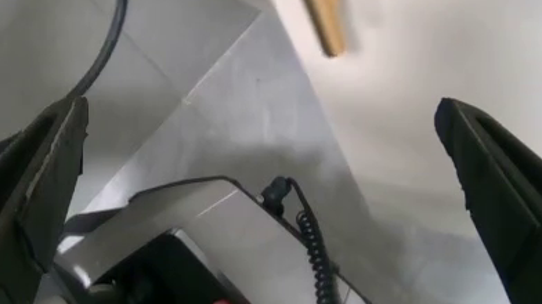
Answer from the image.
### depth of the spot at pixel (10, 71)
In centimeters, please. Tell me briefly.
Looking through the camera, the spot at pixel (10, 71) is about 66.5 cm away.

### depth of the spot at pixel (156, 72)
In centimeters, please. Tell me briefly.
Looking through the camera, the spot at pixel (156, 72) is about 86.7 cm away.

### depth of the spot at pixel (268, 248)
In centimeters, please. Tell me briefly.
Looking through the camera, the spot at pixel (268, 248) is about 66.6 cm away.

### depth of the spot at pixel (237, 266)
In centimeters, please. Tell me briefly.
Looking through the camera, the spot at pixel (237, 266) is about 66.4 cm away.

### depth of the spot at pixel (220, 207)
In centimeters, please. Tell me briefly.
Looking through the camera, the spot at pixel (220, 207) is about 68.8 cm away.

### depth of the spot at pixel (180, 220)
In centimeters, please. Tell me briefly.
Looking through the camera, the spot at pixel (180, 220) is about 68.3 cm away.

